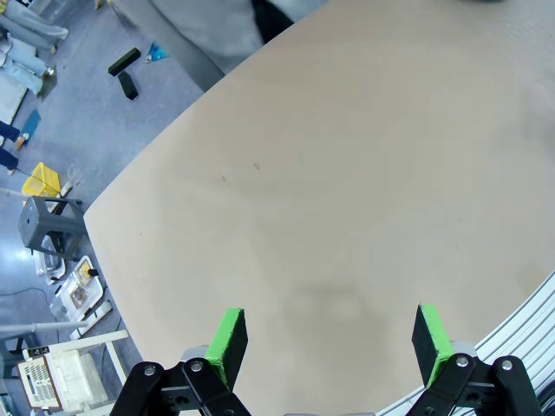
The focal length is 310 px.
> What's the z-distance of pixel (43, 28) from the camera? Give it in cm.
203.5 cm
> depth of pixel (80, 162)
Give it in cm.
186.2 cm
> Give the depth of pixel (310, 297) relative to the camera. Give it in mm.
423 mm
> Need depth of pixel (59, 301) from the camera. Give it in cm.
169.6 cm
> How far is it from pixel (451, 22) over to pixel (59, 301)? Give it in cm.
237.0 cm
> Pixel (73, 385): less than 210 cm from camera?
Yes
